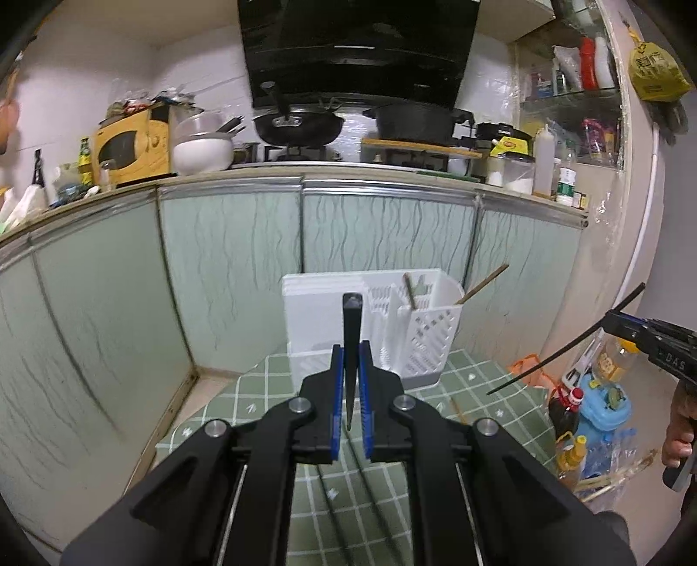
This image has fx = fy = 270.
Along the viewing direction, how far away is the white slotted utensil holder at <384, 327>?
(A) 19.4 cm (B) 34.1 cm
B
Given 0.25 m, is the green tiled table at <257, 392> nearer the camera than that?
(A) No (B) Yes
A
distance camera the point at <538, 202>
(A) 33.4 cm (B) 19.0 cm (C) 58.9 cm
C
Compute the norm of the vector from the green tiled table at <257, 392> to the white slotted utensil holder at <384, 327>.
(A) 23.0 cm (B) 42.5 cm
A
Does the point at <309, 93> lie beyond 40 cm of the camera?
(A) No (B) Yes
B
